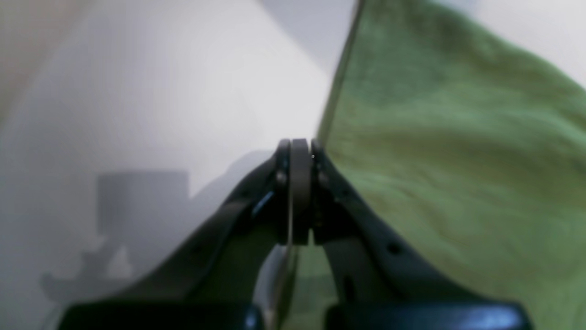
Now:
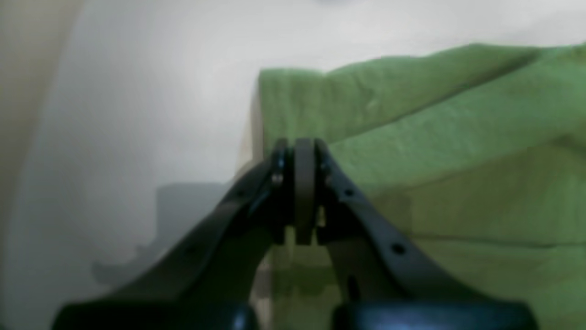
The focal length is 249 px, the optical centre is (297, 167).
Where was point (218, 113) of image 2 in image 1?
[189, 197]
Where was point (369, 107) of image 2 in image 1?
hidden
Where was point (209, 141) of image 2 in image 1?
[170, 227]
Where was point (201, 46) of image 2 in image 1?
[188, 117]
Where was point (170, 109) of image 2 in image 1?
[131, 179]
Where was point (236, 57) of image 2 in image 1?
[225, 139]
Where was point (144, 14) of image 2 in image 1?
[129, 64]
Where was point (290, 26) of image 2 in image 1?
[295, 120]
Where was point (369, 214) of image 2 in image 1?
on the gripper
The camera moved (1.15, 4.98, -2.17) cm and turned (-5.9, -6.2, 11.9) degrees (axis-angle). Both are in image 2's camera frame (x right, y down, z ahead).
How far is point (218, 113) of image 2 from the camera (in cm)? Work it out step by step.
In image 1: (189, 197)
Lens distortion: small
Corrected for the turn = (189, 197) rotated by (5.9, 6.2, -11.9) degrees = (226, 189)
Shift in y = 189 - 113 = 76 px
Pixels from centre = 189 - 167 = 22 px
Depth = (focal length · move down - pixels from centre · move ahead) / shift = (249 · 4.98 - 22 · (-2.17)) / 76 = (1240.02 - (-47.74)) / 76 = 1287.76 / 76 = 16.9 cm
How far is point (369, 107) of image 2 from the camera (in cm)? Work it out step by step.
In image 1: hidden, so can't triangulate
Estimated depth ≈ 15.4 cm
